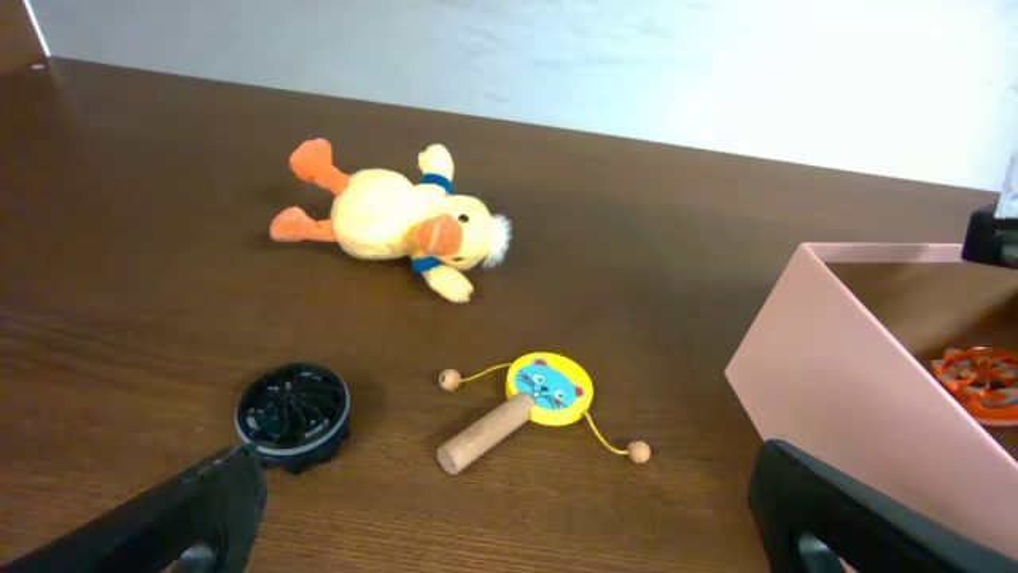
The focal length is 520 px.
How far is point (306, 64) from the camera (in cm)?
57.5
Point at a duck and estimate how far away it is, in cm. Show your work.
Pixel: (398, 217)
Endpoints: (292, 169), (508, 244)
Apparent span = √((508 - 292)² + (244 - 169)²) = 229 px
Real span ≈ 15.4 cm
Distance from the camera = focal length × real span / apparent span = 520 × 15.4 / 229 = 35.0 cm
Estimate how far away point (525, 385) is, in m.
0.29
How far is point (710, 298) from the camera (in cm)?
38.7
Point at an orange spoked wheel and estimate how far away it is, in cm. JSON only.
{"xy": [977, 371], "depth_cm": 32.5}
